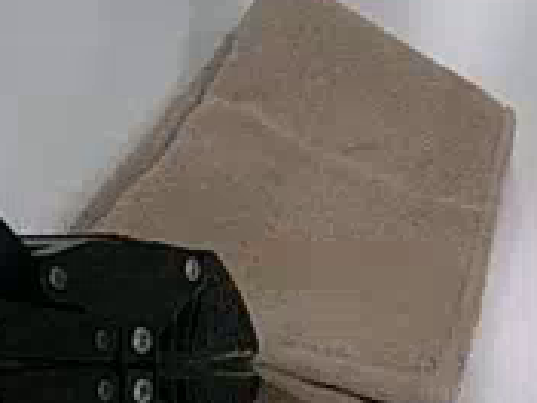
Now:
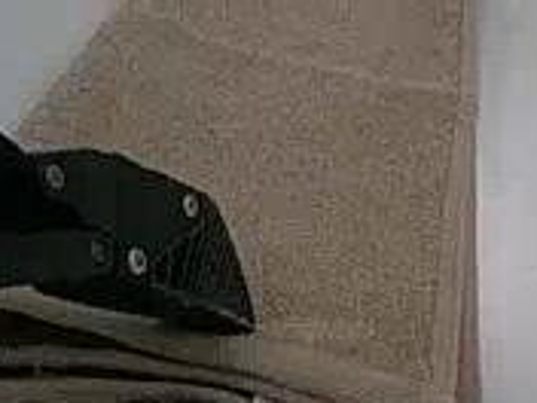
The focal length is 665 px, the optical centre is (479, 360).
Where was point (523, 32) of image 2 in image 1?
out of view
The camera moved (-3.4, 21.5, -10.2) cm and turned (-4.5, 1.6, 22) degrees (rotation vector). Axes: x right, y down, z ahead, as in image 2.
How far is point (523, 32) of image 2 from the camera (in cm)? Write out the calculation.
Match in image 1: out of view, so can't triangulate
Depth by eye ≈ 44.1 cm
